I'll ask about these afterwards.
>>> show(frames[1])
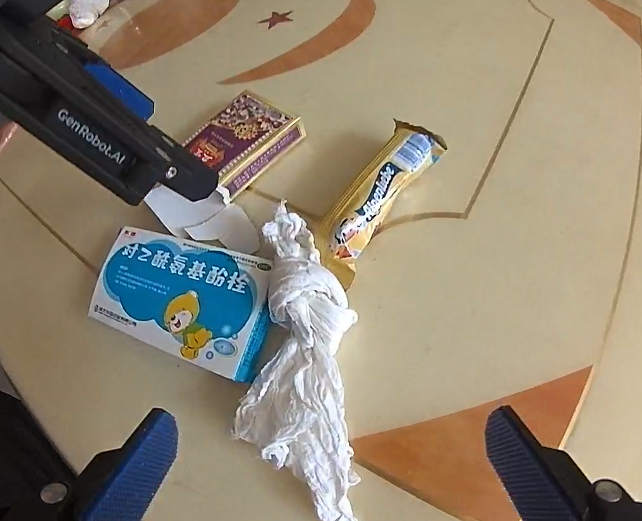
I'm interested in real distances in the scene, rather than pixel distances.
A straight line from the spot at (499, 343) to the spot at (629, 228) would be 0.123 m long.
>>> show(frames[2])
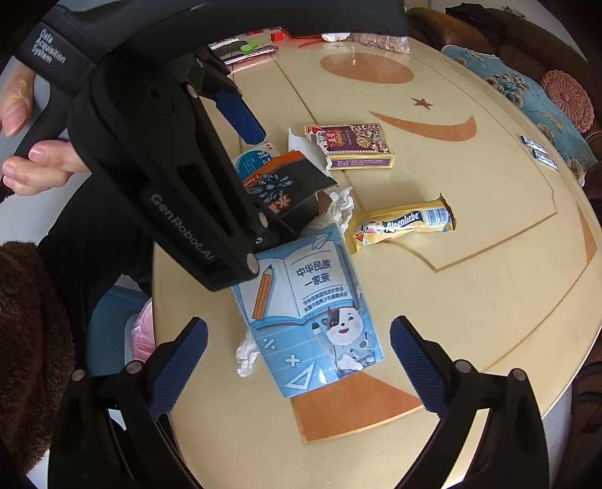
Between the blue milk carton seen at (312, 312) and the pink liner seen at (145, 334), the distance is 0.465 m.
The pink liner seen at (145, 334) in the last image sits 0.399 m from the camera.
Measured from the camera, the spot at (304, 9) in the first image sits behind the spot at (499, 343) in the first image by 0.167 m.
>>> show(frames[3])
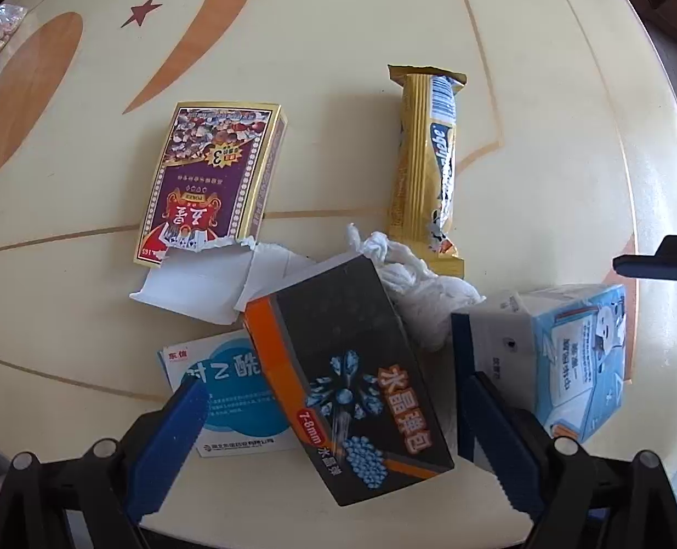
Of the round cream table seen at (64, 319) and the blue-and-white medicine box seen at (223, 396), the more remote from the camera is the round cream table.
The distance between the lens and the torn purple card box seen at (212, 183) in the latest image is 0.146 m.
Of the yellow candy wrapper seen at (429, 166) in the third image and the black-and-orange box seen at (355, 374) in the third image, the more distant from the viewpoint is the yellow candy wrapper.
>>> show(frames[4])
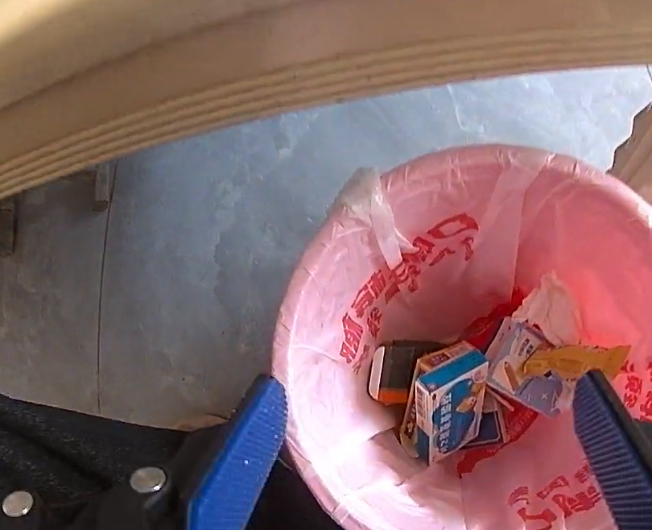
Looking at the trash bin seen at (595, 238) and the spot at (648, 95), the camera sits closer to the trash bin seen at (595, 238).
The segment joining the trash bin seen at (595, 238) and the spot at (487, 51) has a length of 0.169 m.
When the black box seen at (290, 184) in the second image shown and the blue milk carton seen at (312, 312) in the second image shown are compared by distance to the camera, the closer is the blue milk carton.
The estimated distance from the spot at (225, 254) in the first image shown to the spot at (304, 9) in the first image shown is 0.297 m.
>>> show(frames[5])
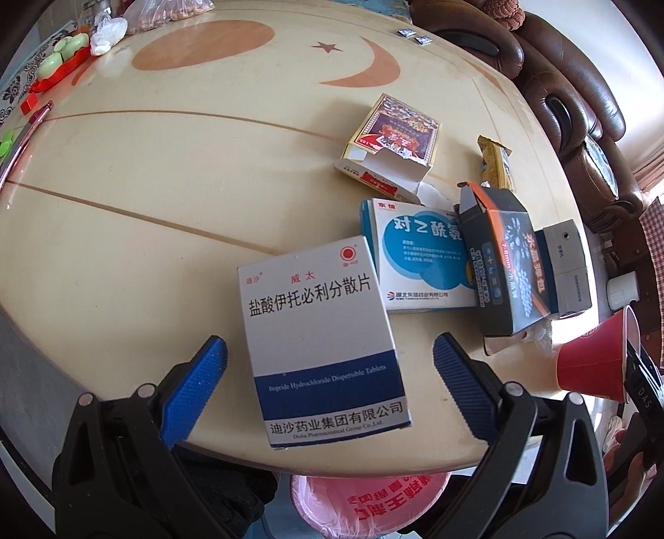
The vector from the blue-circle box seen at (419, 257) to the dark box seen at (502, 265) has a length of 0.048 m.
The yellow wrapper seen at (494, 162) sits 0.191 m from the camera.
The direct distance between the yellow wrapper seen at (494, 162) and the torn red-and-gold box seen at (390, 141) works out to 0.116 m.
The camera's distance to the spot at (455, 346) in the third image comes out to 0.120 m.
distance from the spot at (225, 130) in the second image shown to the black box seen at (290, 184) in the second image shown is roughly 0.204 m
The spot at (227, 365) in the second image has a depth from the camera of 0.163 m.
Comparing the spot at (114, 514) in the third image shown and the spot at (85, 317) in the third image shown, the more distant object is the spot at (85, 317) in the third image shown.
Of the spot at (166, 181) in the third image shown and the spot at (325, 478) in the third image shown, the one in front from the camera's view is the spot at (325, 478) in the third image shown.
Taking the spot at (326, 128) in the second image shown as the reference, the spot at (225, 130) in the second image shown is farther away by 0.059 m.
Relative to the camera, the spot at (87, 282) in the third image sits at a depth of 0.173 m.
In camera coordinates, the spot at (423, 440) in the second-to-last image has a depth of 0.419 m.
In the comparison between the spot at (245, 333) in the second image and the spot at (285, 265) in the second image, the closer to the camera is the spot at (285, 265) in the second image.
